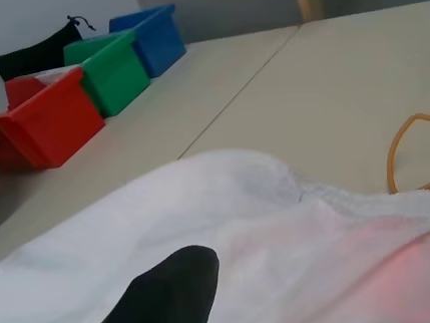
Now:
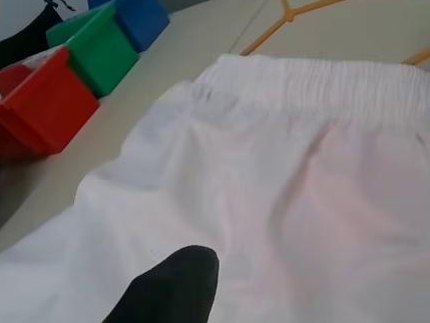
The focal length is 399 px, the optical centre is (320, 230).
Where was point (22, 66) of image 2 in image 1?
[34, 79]
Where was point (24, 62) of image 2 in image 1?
[37, 76]
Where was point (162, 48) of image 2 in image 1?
[175, 78]
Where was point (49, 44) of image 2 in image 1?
[65, 61]
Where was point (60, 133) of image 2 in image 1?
[62, 149]
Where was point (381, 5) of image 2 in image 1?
[390, 70]
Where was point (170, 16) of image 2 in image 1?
[187, 47]
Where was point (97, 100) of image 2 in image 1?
[103, 120]
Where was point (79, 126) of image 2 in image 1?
[82, 144]
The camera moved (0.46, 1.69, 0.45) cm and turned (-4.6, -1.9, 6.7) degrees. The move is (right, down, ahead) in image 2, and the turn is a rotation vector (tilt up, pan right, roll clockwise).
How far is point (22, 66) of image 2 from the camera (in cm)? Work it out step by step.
In image 1: (34, 79)
Lens distortion: too large to triangulate
Depth ≈ 50.1 cm
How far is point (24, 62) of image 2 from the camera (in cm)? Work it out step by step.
In image 1: (37, 76)
Lens distortion: too large to triangulate
Depth ≈ 49.7 cm
